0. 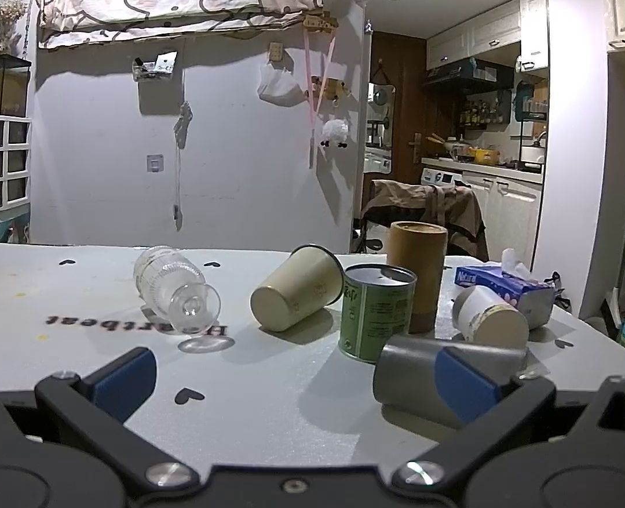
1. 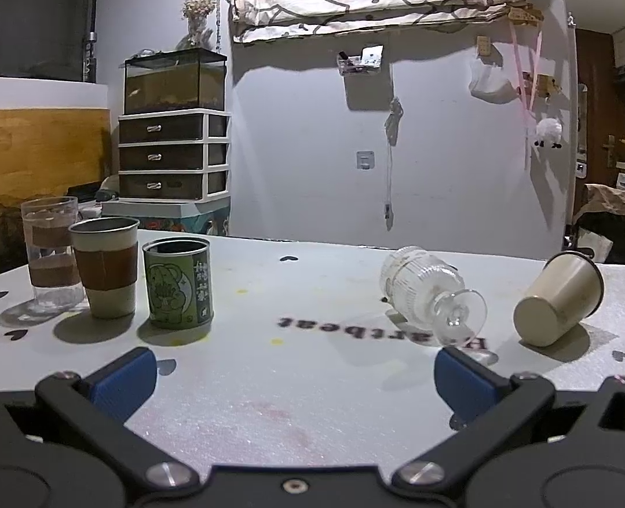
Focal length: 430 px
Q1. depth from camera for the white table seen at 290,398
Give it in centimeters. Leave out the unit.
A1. 32

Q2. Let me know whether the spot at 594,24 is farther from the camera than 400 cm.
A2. no

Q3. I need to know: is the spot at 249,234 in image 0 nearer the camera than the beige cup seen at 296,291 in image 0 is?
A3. no

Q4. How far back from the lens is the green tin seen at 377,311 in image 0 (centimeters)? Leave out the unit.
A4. 40

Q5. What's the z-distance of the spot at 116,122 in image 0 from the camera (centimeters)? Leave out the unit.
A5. 124

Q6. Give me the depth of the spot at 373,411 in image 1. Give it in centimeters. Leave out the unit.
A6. 30

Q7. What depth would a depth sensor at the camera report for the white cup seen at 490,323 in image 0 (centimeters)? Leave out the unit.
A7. 39

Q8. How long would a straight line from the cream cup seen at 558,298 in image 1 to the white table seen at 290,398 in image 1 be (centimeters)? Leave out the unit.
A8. 27

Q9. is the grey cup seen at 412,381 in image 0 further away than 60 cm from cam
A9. no

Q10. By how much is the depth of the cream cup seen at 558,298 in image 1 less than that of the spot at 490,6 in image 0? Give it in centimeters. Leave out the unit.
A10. 187

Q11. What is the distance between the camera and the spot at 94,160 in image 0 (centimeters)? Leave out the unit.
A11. 126

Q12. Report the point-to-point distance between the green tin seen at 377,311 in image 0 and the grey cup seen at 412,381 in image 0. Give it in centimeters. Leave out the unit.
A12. 10

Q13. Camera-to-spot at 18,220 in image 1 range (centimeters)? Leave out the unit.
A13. 102

